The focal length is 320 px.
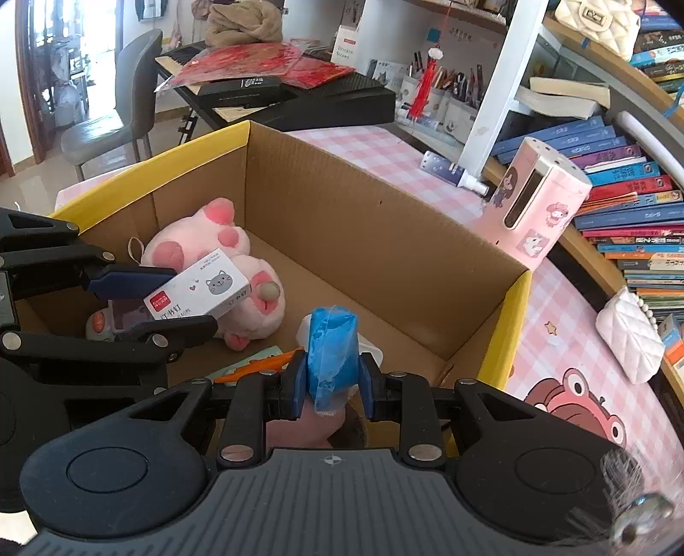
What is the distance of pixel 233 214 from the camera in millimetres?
218

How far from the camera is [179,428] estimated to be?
60 mm

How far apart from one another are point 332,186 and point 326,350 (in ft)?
0.45

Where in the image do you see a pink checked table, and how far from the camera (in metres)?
(384, 150), 0.511 metres

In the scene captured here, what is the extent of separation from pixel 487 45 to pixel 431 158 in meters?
0.46

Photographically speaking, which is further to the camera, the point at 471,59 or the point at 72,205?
the point at 471,59

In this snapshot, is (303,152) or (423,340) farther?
(423,340)

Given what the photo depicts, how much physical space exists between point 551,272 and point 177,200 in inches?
18.52

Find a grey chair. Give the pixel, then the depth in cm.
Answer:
[111,124], 108.0 cm

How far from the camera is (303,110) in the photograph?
0.50m

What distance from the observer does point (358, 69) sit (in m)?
0.67

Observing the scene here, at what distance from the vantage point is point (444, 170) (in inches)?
18.23

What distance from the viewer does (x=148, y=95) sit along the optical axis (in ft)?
3.37

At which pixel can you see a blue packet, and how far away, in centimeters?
(332, 347), 12.9 centimeters

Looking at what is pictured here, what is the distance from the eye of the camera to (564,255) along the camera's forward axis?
40.5 centimetres

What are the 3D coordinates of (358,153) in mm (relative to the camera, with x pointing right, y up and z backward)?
(44, 210, -481)

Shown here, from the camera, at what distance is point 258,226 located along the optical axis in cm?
29.9

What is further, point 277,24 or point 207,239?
point 277,24

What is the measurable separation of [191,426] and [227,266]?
0.380 feet

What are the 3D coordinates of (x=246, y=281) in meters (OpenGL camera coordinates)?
(-0.046, 0.002, -0.168)
